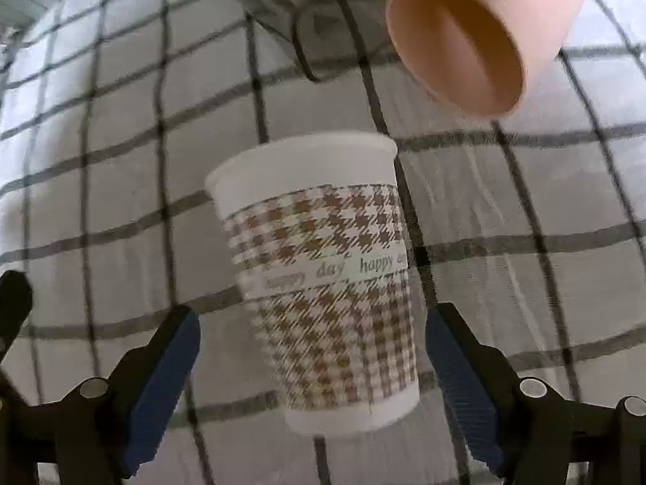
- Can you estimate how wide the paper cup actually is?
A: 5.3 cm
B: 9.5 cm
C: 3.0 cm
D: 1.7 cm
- A
